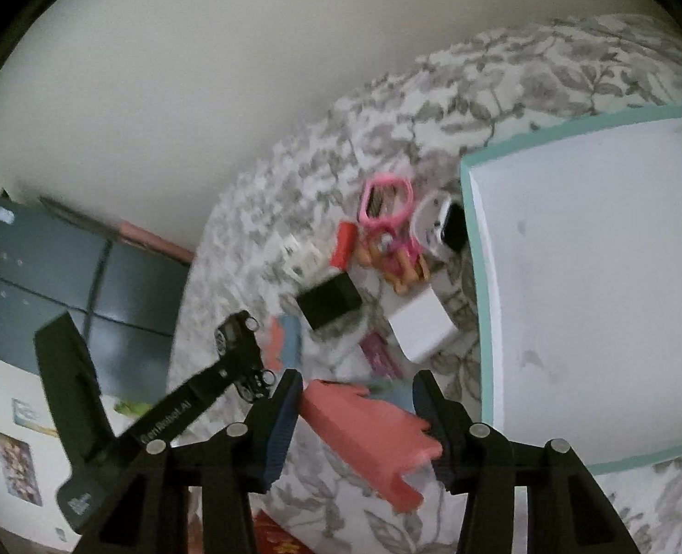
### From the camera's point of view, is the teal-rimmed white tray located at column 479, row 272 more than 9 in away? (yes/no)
No

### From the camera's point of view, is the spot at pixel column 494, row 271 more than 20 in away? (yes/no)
No

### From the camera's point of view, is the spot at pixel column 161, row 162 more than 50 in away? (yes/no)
No

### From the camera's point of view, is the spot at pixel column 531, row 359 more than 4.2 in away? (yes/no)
Yes

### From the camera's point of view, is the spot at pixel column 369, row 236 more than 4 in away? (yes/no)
Yes

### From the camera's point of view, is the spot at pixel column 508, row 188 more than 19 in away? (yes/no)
No

